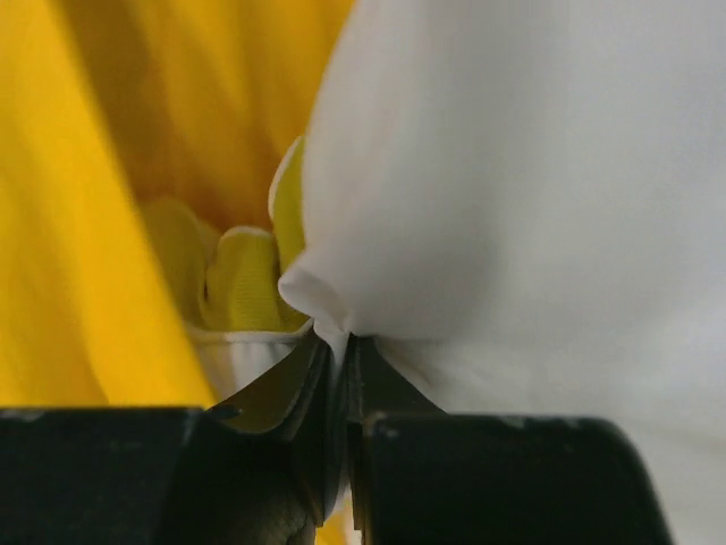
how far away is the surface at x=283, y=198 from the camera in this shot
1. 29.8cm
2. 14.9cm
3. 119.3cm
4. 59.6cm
2

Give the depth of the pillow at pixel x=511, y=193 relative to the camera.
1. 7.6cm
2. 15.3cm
2

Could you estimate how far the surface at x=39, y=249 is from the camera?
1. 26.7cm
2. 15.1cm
2

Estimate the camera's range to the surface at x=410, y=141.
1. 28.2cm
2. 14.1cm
2

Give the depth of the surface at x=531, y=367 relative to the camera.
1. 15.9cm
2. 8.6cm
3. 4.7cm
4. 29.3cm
1

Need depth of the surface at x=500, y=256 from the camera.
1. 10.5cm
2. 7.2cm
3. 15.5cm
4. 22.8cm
3

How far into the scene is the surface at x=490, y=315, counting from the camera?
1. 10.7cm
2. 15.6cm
2

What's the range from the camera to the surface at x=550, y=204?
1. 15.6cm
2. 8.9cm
1

